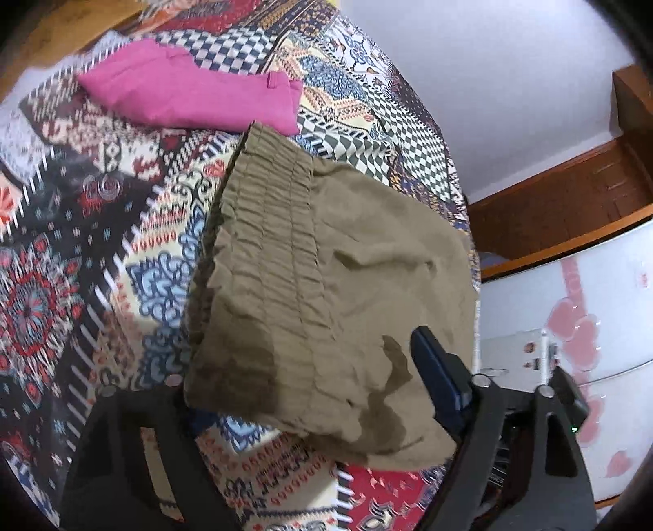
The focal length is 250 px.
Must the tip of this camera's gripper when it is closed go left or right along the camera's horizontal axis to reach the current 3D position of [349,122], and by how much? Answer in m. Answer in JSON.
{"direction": "right", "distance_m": 0.030}

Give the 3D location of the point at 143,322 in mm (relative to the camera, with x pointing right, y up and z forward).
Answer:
(-88, -28, 94)

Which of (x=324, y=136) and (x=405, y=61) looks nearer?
(x=324, y=136)

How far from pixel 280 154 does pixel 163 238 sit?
95mm

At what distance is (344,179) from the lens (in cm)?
20.0

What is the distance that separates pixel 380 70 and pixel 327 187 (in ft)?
1.654

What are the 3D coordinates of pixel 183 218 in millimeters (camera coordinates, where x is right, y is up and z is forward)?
(-82, 26, 125)

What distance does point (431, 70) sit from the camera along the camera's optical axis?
1.075 meters

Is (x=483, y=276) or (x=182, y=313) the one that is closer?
(x=182, y=313)

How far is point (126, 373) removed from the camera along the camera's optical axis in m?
0.079

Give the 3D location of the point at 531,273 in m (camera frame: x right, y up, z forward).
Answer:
(1.140, -0.055, 1.066)

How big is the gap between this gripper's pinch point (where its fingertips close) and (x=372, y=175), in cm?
21.2

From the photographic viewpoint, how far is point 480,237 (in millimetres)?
1935

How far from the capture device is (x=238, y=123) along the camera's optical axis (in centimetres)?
18.5

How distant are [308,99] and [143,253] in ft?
0.940

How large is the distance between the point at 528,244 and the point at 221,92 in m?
2.182

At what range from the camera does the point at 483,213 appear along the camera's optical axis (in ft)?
6.465

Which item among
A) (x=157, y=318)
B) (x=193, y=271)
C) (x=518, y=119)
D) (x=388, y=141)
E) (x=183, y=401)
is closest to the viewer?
(x=183, y=401)

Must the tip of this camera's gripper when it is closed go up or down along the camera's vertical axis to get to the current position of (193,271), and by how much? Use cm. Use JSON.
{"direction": "up", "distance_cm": 3.0}

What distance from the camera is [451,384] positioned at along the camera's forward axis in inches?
2.66

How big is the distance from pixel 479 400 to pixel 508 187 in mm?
2470

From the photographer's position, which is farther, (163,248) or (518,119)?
(518,119)

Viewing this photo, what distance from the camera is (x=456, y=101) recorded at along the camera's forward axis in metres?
1.245

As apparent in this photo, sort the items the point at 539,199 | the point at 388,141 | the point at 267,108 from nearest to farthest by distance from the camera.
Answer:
the point at 267,108 < the point at 388,141 < the point at 539,199

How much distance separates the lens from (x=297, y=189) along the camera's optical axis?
15.8 centimetres

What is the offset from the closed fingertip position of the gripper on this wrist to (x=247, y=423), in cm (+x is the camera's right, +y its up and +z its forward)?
(-3.8, -4.1, -3.3)

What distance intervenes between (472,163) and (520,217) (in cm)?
62.2
